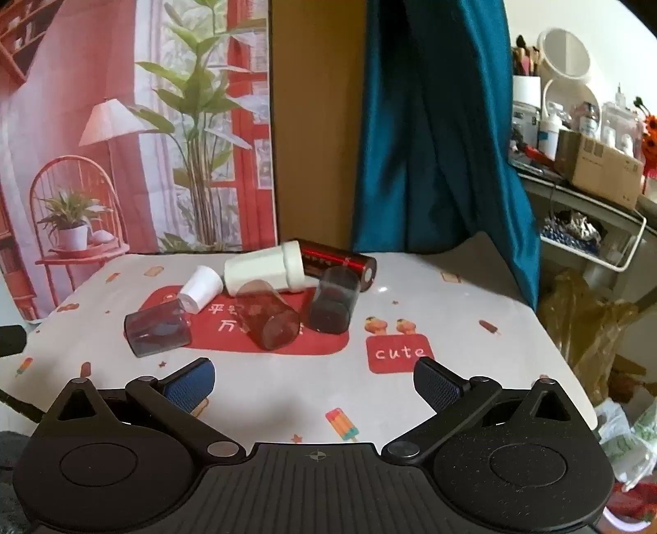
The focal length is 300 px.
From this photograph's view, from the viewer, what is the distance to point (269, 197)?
2.814 feet

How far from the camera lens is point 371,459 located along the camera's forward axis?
5.3 centimetres

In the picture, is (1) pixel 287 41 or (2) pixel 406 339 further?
(1) pixel 287 41

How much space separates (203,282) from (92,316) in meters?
0.256

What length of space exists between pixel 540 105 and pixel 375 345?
0.786 metres

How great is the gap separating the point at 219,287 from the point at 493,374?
45.5 centimetres

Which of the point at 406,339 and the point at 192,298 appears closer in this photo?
the point at 406,339

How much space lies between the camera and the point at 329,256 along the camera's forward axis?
54.9cm

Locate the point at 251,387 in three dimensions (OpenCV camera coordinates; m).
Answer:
(-0.077, 0.126, 0.363)

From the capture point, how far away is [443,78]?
15.35 inches

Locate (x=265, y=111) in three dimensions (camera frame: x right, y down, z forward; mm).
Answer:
(-132, -478, 730)

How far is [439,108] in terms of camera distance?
43.6 centimetres

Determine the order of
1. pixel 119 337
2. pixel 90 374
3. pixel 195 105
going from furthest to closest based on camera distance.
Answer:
pixel 195 105 → pixel 119 337 → pixel 90 374

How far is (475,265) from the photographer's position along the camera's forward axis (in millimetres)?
601

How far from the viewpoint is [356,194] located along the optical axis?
63.0cm

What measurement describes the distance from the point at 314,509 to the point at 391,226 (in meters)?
0.666

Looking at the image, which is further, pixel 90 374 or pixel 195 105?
pixel 195 105

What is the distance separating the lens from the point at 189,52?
59.7 cm

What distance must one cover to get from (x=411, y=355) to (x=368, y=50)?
21.76 inches

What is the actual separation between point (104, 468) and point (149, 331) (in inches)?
15.42

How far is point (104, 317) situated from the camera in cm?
47.9

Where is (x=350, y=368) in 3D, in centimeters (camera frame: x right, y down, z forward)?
(4.8, 10.7, 38.8)

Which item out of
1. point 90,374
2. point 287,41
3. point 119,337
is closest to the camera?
point 90,374
